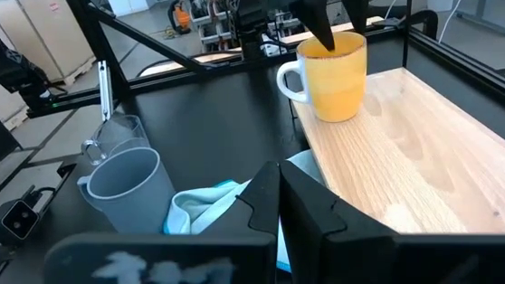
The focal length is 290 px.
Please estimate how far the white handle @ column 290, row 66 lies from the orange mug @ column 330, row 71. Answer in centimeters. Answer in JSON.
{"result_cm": 5.8}
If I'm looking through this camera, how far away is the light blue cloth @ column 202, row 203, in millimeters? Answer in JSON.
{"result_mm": 364}
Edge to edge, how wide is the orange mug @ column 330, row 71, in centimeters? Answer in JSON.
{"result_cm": 11.1}
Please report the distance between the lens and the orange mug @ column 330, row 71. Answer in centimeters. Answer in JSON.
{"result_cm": 34.9}
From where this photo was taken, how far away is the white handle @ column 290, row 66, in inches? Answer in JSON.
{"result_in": 15.2}
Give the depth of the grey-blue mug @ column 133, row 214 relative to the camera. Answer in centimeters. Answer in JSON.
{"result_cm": 32.0}
